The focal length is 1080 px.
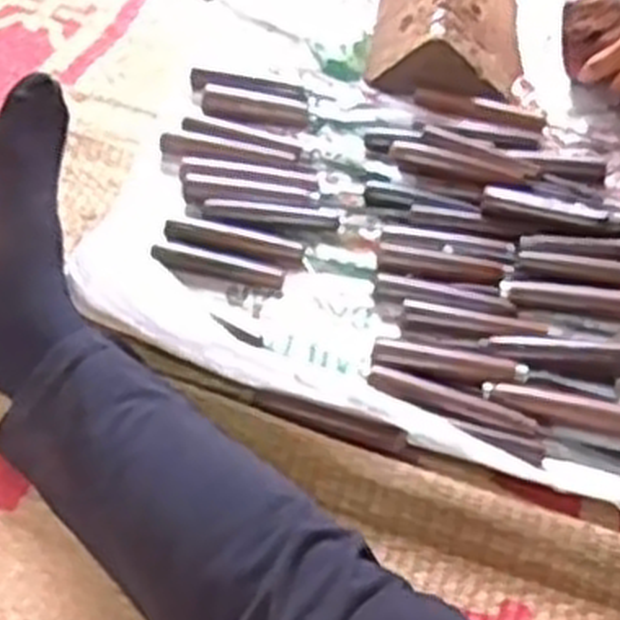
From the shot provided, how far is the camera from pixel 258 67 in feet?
3.166

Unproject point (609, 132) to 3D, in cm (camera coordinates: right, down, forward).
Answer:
(26.0, -15.3, 91.7)

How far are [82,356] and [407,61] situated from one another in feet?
1.356

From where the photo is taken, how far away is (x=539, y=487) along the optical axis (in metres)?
0.692

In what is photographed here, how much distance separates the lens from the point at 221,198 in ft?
2.817

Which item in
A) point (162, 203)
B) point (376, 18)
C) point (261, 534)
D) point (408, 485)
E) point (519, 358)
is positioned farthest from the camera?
point (376, 18)

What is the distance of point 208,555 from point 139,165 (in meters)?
0.396

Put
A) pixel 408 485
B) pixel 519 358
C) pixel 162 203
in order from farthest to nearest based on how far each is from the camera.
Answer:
1. pixel 162 203
2. pixel 519 358
3. pixel 408 485

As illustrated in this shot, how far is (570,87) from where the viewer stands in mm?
953

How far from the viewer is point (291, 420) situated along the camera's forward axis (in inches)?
28.12

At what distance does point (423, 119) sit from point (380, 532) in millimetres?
388

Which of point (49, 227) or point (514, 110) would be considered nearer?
point (49, 227)

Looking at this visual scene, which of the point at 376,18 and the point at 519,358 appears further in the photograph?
the point at 376,18

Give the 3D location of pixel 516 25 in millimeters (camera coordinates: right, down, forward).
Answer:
(198, -273, 1015)

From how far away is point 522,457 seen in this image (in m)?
0.708

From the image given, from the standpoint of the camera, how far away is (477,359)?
2.495ft

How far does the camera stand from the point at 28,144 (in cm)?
72.8

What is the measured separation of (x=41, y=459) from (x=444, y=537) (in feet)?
0.841

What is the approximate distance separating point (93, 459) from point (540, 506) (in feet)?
0.910

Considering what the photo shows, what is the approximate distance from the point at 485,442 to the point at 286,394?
0.443ft

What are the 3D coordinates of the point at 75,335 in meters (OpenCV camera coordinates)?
(-0.148, 0.016, 0.700)

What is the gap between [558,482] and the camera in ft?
2.287

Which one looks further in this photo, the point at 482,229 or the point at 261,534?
the point at 482,229
